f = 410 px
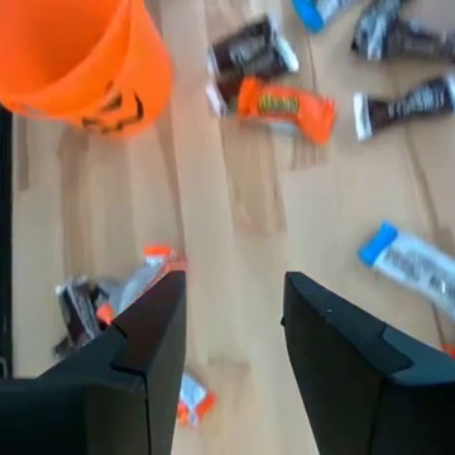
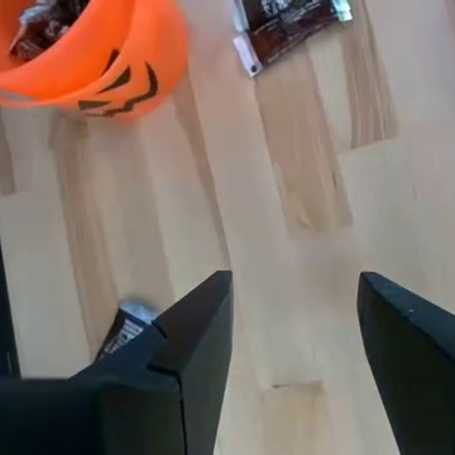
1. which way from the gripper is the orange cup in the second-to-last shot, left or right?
Left
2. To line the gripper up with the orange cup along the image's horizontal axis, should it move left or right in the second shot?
Left
